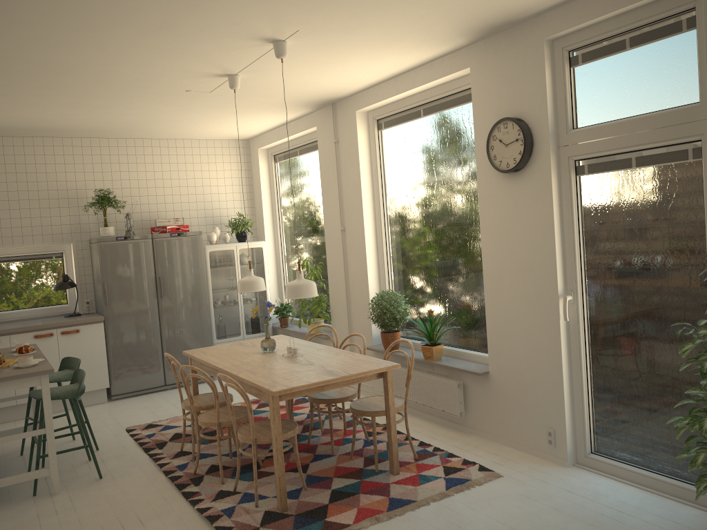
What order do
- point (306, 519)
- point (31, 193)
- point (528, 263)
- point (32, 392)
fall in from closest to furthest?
point (306, 519) → point (528, 263) → point (32, 392) → point (31, 193)

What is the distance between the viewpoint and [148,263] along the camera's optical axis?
6.74 meters

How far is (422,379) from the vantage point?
5057mm

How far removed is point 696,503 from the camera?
3348 millimetres

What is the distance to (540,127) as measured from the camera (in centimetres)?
392

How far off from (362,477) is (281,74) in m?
3.05

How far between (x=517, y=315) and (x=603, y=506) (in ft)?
4.30

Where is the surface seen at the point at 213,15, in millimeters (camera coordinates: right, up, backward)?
(-784, 1374, -3432)

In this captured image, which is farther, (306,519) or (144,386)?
(144,386)

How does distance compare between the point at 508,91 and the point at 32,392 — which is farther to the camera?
the point at 32,392

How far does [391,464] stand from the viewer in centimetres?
404

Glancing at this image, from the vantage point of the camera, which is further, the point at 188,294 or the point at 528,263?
the point at 188,294

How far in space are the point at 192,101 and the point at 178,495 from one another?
3330 millimetres

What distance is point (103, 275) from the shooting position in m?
6.50

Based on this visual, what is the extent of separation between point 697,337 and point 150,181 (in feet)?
20.0

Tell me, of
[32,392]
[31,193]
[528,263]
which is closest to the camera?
[528,263]

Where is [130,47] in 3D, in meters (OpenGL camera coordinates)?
(-1.42, 1.35, -3.89)

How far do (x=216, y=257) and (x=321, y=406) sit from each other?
242 cm

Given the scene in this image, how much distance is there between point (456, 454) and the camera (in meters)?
4.35

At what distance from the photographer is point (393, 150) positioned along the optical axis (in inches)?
219

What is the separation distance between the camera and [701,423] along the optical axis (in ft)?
8.75

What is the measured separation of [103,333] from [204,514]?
3420mm

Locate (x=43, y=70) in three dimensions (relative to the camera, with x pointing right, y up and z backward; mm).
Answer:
(-2137, 1312, -4216)
